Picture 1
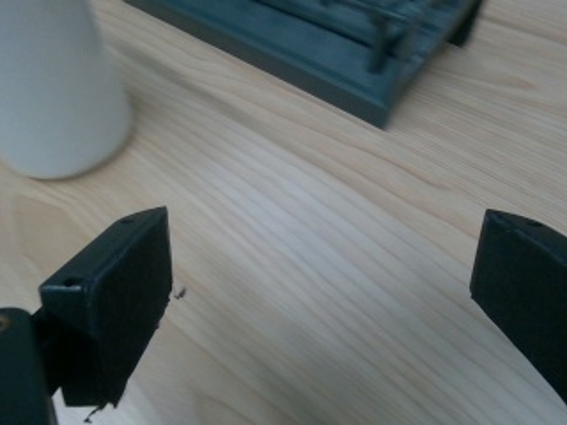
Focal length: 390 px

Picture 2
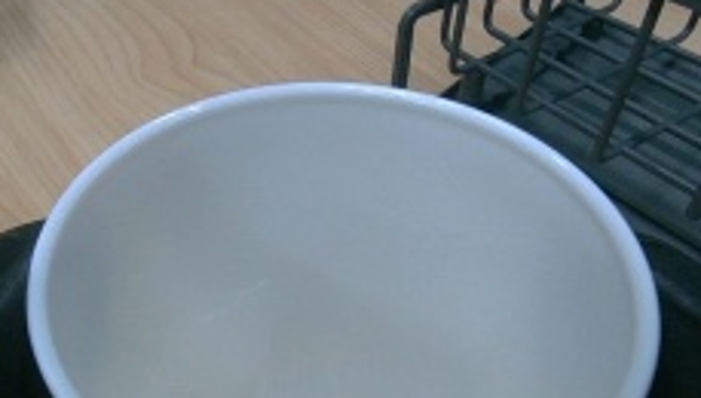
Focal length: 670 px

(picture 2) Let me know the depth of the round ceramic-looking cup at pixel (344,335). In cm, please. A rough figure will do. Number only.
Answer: 13
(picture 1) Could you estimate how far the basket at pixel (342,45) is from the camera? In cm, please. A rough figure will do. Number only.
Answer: 20
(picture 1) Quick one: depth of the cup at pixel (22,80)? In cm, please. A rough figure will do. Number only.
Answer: 14
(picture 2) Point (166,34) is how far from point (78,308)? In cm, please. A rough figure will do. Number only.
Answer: 28
